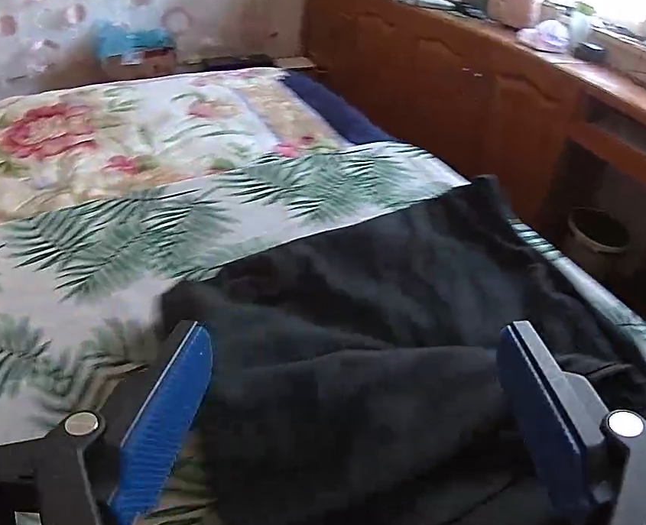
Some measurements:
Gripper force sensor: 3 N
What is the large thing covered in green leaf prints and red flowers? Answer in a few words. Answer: A bed.
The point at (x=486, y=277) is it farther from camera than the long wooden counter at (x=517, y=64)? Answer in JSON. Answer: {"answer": false}
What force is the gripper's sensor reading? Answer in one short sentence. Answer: The gripper's force sensor reads 3 N.
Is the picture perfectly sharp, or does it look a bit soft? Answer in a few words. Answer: A bit soft and blurry.
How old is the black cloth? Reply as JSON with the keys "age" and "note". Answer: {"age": null, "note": "The photo can't show how old the cloth is."}
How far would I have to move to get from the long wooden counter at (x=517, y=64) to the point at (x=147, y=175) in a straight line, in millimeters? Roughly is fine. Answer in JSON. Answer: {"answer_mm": 1059}
